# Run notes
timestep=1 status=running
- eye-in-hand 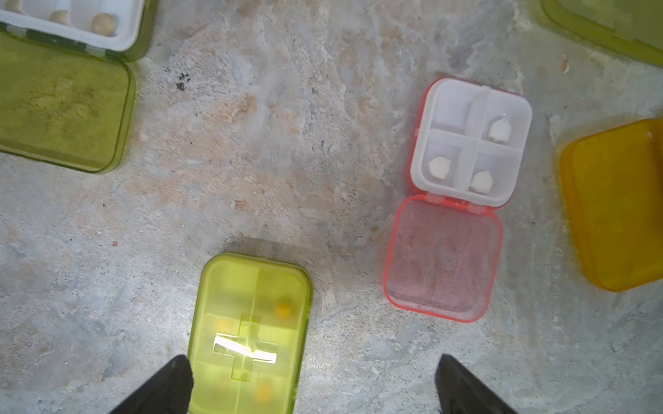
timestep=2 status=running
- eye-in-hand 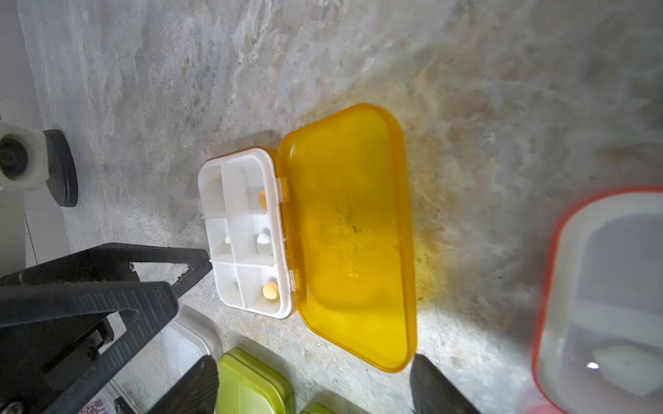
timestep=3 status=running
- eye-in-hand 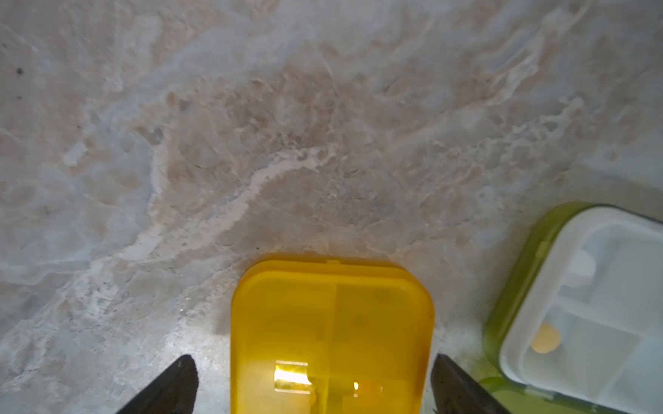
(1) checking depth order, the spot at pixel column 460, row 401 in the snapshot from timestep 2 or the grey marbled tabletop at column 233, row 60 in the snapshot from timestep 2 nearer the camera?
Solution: The spot at pixel column 460, row 401 in the snapshot from timestep 2
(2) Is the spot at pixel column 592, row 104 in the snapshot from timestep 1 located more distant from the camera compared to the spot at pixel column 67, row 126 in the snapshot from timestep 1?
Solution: Yes
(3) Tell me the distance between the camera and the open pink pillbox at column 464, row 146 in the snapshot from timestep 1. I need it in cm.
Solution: 17.7cm
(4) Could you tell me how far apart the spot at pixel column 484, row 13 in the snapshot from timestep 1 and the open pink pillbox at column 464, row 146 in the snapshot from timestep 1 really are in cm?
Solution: 9.2cm
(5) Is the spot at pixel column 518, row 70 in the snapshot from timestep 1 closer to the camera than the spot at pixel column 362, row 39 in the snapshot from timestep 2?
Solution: No
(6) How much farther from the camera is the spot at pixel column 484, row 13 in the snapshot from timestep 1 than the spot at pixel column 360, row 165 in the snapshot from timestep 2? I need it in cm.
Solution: 6.8cm
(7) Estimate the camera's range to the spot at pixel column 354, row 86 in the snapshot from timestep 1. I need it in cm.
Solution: 18.2cm
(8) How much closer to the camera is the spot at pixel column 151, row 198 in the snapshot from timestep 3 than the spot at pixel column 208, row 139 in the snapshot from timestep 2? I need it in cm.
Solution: 8.7cm
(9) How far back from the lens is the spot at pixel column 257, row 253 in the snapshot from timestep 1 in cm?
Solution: 17.0cm
